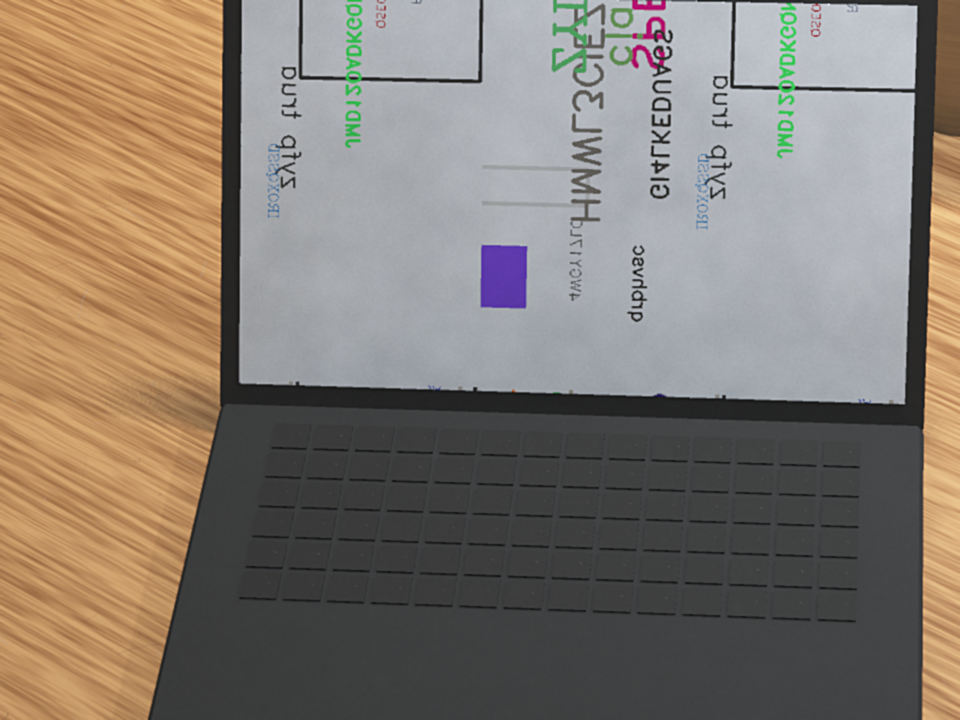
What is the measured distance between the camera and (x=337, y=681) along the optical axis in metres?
1.438

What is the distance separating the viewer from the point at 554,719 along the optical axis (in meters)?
1.416

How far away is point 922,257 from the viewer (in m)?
1.529

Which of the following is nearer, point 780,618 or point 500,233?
point 780,618

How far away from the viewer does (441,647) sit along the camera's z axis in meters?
1.450

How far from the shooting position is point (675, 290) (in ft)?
5.060

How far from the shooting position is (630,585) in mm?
1470

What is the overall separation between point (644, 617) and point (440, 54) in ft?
0.898

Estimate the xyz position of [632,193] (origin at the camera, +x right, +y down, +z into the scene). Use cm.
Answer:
(6.8, -7.4, 153.9)

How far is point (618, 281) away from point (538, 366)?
0.053 m

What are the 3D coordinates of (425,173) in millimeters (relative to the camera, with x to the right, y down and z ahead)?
(-24, -84, 1548)

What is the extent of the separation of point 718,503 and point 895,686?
0.130 metres

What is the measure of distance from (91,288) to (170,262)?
1.61 inches

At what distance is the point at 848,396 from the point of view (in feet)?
5.052

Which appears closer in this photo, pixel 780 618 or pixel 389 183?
pixel 780 618

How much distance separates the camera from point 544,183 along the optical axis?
1543mm

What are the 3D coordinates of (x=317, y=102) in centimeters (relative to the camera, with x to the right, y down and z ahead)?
(-7.3, -11.6, 154.9)

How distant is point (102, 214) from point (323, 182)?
187 millimetres

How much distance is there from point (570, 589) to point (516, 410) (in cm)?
11.7

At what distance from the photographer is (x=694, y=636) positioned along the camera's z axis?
56.98 inches
